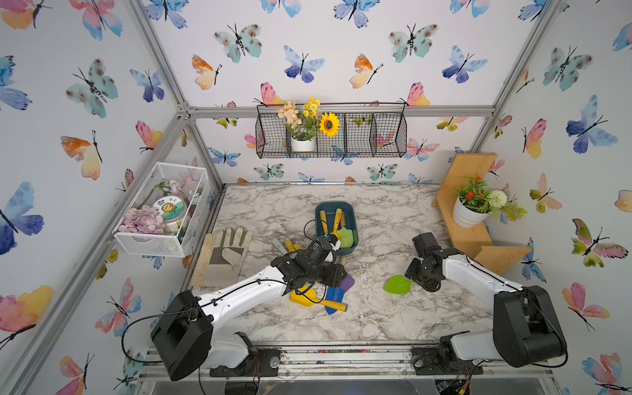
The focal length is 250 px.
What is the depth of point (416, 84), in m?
0.902
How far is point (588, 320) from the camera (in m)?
0.632
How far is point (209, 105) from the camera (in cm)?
95.4
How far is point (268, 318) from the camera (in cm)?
84.0
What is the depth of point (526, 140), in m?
0.827
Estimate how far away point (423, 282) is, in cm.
78.2
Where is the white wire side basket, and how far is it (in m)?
(165, 214), 0.652 m
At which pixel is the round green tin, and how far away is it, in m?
(171, 208), 0.668 m
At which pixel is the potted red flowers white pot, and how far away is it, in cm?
(475, 200), 88.3 cm
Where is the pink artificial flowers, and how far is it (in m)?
(153, 224), 0.612 m
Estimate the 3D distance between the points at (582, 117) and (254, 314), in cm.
110.7
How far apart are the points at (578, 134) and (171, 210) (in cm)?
109.1
